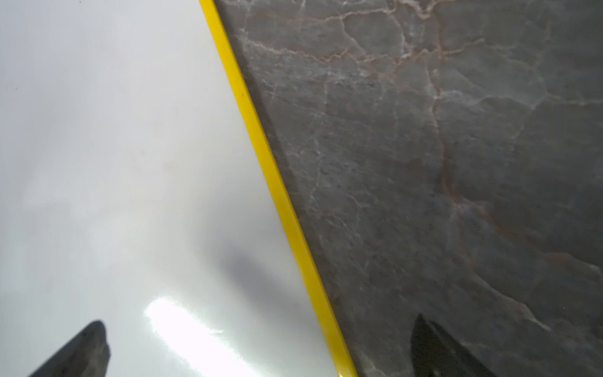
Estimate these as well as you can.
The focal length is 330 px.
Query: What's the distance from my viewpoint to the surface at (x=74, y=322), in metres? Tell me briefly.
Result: From the viewpoint of this photo, the surface at (x=74, y=322) is 0.142 metres away.
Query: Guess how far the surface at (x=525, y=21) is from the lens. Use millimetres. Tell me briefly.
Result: The distance from the camera to the surface at (x=525, y=21) is 114 millimetres.
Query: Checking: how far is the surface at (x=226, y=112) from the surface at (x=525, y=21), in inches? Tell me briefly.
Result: Going straight from the surface at (x=226, y=112) to the surface at (x=525, y=21) covers 4.2 inches.
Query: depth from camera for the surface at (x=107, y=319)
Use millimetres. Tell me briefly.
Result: The surface at (x=107, y=319) is at a depth of 139 millimetres.
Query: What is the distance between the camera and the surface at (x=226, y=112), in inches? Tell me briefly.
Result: Seen from the camera, the surface at (x=226, y=112) lies at a depth of 5.2 inches.
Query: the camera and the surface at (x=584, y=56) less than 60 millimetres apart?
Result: No
